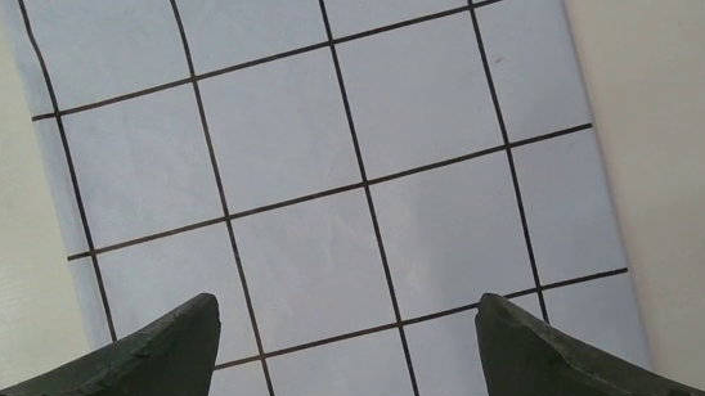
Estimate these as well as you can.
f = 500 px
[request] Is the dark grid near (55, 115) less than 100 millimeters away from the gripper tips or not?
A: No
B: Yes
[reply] A: No
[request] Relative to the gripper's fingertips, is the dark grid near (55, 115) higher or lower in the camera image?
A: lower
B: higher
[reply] B: higher
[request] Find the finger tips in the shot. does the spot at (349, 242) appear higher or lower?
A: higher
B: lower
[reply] A: higher
